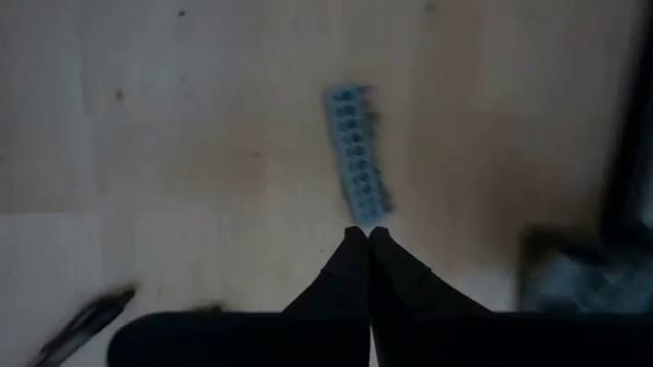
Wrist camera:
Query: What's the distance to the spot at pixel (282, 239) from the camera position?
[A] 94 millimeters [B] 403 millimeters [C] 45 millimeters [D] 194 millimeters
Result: D
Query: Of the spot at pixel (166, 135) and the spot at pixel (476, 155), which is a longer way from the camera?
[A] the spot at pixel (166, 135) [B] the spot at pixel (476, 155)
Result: B
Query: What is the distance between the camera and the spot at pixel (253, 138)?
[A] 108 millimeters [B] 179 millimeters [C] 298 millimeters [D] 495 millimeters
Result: B
